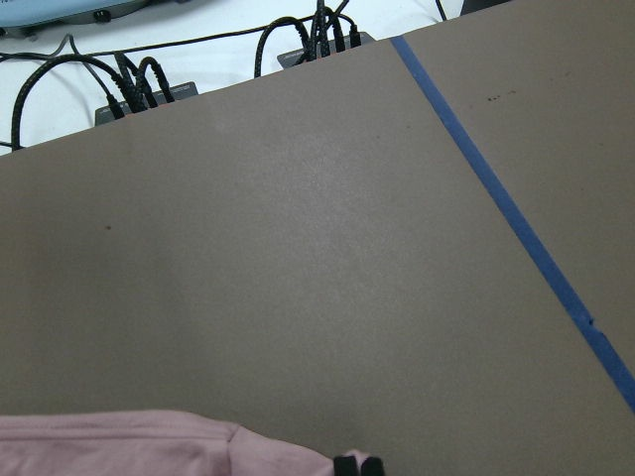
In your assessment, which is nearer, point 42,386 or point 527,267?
point 42,386

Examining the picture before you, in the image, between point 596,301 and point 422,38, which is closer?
point 596,301

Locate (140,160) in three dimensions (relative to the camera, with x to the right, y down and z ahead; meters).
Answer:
(-0.109, -0.047, 0.280)

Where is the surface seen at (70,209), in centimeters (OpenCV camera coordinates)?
(-14.2, -1.5, 26.3)

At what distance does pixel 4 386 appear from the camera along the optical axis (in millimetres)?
216

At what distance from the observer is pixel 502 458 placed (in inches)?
7.86

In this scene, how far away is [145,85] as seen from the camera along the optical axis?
356 mm

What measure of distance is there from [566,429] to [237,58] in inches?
15.49

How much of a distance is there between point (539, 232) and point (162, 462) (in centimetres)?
21.9

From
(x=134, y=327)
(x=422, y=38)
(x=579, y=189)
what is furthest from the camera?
(x=422, y=38)

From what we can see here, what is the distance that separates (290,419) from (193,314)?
0.071 meters

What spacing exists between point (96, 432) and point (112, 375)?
2.6cm

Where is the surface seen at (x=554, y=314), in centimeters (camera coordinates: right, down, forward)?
(11.8, 3.9, 22.9)

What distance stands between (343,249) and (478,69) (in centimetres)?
16.3

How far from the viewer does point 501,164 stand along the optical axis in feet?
0.893

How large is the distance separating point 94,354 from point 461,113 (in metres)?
0.251

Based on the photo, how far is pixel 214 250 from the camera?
0.249 metres

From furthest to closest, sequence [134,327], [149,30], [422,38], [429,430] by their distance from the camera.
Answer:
[149,30] → [422,38] → [134,327] → [429,430]

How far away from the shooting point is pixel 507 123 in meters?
0.287

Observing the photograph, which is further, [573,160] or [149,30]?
[149,30]

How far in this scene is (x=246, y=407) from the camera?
21.1 centimetres

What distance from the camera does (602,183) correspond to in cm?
26.5

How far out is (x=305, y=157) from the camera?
0.278 meters
